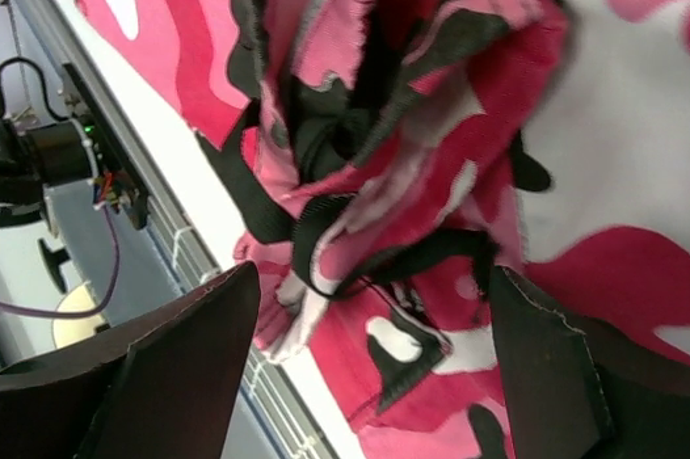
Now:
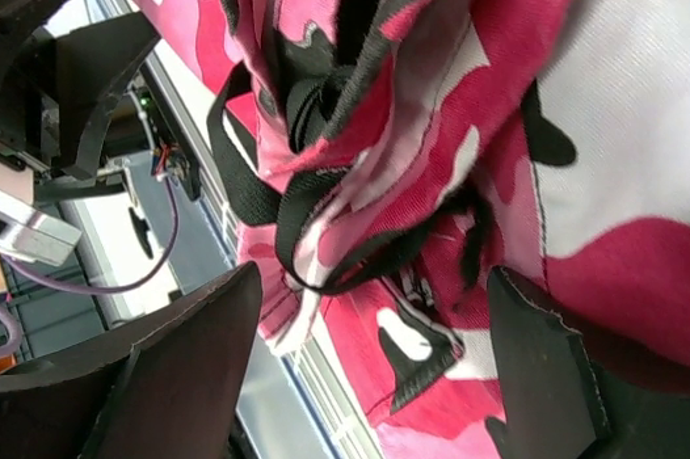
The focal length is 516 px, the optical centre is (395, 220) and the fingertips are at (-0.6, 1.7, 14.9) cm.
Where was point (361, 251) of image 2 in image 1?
[367, 264]
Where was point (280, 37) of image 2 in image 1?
[297, 82]
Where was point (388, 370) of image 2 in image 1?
[375, 374]
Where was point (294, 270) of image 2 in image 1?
[309, 279]
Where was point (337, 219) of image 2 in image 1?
[338, 239]
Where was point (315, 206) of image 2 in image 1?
[326, 226]
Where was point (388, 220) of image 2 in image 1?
[392, 237]
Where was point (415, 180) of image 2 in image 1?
[414, 203]
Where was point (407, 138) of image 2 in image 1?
[405, 169]
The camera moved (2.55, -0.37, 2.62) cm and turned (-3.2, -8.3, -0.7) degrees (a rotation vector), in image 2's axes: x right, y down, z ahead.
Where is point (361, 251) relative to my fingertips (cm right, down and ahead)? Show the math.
Match in image 1: (367, 264)
Lens distortion: small
Corrected for the turn = (367, 264) rotated by (3.2, 8.3, 0.7) degrees = (442, 235)
Parallax in x = 442 - 361 = 81 px
Pixels from centre = 442 - 395 = 47 px
Depth = (focal length * move right - pixels from centre * move ahead) / parallax = (516 * 2.55 - 47 * 2.62) / 81 = (1315.8 - 123.14) / 81 = 1192.66 / 81 = 14.7 cm
Right of the camera = (x - centre x) * depth / focal length = (361 - 395) * 14.7 / 516 = -1.0 cm
Down from the camera = (y - centre y) * depth / focal length = (251 - 220) * 14.7 / 516 = 0.9 cm
Offset = (right, down, depth) - fingertips = (-1.0, 0.9, 14.7) - (-0.6, 1.7, 14.9) = (-0.4, -0.8, -0.2) cm
Between the fingers? maybe
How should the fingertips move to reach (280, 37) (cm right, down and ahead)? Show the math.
Match in image 1: (297, 82)
Lens distortion: small
Corrected for the turn = (297, 82) rotated by (3.2, 8.3, 0.7) degrees = (374, 52)
Parallax in x = 374 - 280 = 94 px
Pixels from centre = 374 - 395 = -21 px
Depth = (focal length * move right - pixels from centre * move ahead) / parallax = (516 * 2.55 - (-21) * 2.62) / 94 = (1315.8 - (-55.02)) / 94 = 1370.82 / 94 = 14.6 cm
Right of the camera = (x - centre x) * depth / focal length = (280 - 395) * 14.6 / 516 = -3.3 cm
Down from the camera = (y - centre y) * depth / focal length = (37 - 220) * 14.6 / 516 = -5.2 cm
Offset = (right, down, depth) - fingertips = (-3.3, -5.2, 14.6) - (-0.6, 1.7, 14.9) = (-2.7, -6.9, -0.3) cm
Between the fingers? no
